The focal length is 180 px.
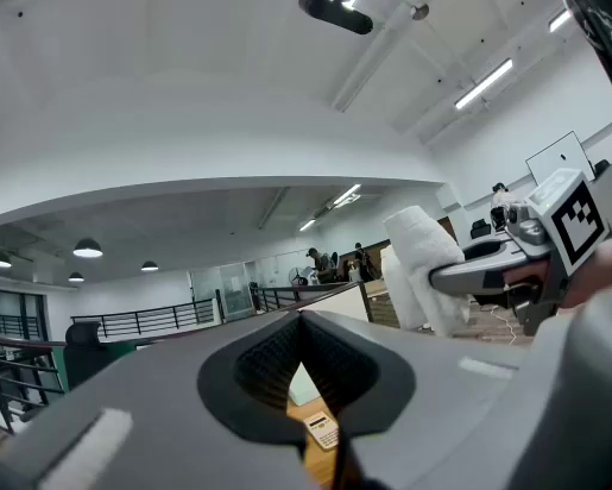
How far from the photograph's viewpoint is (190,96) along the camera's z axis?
4.166 ft

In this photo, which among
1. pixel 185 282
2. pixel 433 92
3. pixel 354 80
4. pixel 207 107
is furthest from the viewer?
pixel 185 282

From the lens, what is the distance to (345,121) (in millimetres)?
2154

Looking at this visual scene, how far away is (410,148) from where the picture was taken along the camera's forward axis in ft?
9.286

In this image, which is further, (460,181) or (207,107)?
(460,181)

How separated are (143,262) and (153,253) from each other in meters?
0.393

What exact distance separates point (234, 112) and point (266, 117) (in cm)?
34.5

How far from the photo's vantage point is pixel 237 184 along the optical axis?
1.454 metres

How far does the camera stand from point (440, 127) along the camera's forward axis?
3.016 metres

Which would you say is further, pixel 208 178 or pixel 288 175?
pixel 288 175

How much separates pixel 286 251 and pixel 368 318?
4023mm

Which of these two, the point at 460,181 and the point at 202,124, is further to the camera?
the point at 460,181

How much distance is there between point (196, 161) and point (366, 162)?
1952 mm

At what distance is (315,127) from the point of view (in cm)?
187.9

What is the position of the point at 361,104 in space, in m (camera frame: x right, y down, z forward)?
(0.891, -2.195, 2.255)

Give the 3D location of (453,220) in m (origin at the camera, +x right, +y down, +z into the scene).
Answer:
(3.391, -0.490, 3.430)

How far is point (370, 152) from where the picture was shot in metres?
2.214

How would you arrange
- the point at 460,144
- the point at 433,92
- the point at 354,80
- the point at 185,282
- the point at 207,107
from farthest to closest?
the point at 185,282 > the point at 460,144 > the point at 433,92 > the point at 354,80 > the point at 207,107

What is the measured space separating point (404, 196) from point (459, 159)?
1.567m

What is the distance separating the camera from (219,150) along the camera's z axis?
132.6cm

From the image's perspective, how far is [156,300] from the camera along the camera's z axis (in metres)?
4.276

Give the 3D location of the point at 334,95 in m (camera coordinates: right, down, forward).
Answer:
(0.428, -2.182, 2.104)

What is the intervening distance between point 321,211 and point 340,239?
1.025 m
